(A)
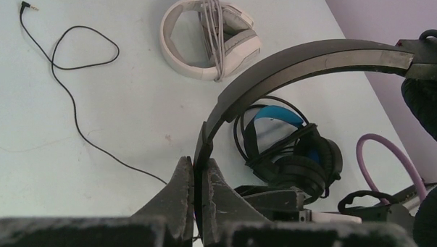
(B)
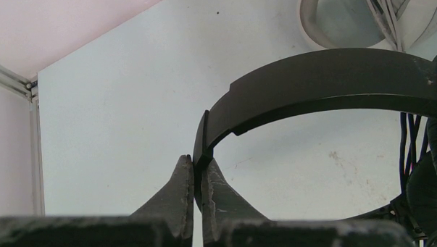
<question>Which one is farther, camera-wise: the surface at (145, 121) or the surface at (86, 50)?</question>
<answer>The surface at (86, 50) is further.</answer>
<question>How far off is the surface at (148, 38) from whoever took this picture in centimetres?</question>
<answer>I'd estimate 62.0cm.</answer>
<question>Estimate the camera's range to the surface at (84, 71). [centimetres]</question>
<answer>Looks like 65.0cm.</answer>
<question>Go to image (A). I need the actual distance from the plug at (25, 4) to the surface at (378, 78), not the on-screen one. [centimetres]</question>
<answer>They're about 86.2cm apart.</answer>
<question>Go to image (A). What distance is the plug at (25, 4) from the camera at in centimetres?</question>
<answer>54.6cm, roughly.</answer>
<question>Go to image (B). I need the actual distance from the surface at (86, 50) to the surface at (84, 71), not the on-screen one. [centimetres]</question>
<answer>approx 5.4cm</answer>
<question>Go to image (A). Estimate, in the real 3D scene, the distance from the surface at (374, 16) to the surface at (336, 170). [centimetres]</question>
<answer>Around 51.3cm.</answer>
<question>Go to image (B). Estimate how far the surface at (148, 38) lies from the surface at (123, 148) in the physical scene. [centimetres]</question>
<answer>roughly 22.9cm</answer>
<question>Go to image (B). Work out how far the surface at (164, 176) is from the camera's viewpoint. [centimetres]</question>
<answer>It's about 50.2cm away.</answer>
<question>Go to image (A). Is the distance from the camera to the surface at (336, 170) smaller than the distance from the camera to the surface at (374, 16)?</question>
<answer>yes</answer>
